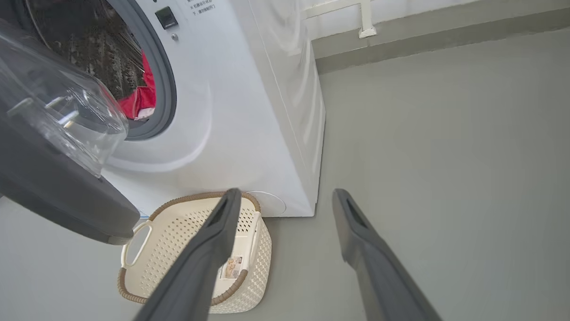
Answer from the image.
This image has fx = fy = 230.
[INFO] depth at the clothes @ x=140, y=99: 0.47 m
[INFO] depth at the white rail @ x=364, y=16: 1.04 m
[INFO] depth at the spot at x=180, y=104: 0.39 m
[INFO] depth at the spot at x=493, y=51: 0.82 m
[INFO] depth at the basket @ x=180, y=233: 0.58 m
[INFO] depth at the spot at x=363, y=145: 0.68 m
